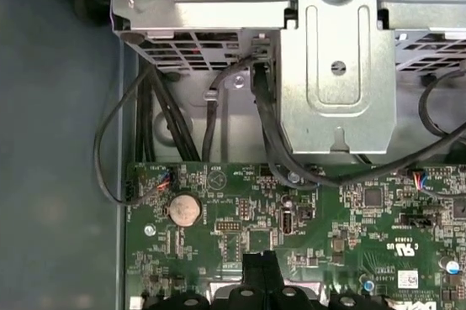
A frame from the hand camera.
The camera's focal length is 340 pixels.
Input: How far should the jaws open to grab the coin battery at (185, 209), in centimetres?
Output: Roughly 2.1 centimetres
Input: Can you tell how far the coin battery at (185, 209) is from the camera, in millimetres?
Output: Roughly 213 millimetres
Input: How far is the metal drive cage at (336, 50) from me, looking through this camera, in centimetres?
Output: Roughly 13.9 centimetres
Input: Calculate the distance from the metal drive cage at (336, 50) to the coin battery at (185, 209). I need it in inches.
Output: Roughly 5.3 inches
